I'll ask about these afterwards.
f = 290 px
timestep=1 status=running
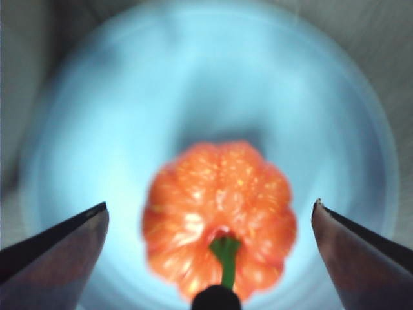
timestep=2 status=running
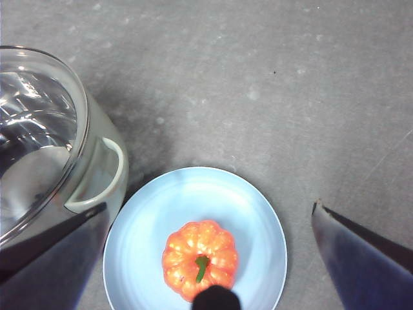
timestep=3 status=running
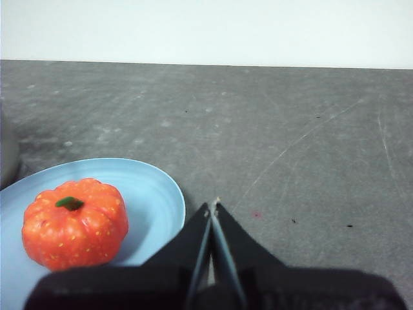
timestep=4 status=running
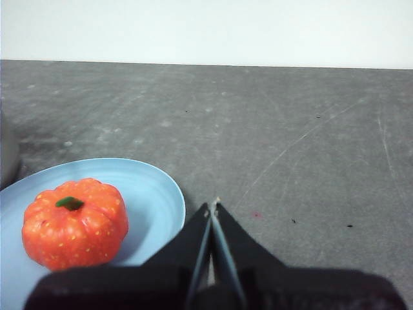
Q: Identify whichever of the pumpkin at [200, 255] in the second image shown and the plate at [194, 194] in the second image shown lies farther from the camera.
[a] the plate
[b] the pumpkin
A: [a]
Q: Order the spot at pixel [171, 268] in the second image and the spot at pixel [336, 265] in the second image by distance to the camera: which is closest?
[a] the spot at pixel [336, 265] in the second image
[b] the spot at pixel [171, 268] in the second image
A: [a]
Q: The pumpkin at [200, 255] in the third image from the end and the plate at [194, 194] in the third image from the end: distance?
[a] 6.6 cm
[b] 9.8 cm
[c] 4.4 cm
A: [b]
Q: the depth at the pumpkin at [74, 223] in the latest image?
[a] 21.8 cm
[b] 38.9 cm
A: [a]
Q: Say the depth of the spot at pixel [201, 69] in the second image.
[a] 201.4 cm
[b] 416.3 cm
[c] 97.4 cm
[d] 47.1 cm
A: [d]
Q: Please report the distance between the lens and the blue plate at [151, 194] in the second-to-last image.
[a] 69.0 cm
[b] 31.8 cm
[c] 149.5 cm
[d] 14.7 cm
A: [b]
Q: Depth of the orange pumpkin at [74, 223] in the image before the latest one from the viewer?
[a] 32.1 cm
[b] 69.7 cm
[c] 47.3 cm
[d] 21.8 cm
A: [d]
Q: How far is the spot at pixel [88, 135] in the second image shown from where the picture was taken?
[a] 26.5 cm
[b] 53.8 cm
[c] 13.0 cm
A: [a]
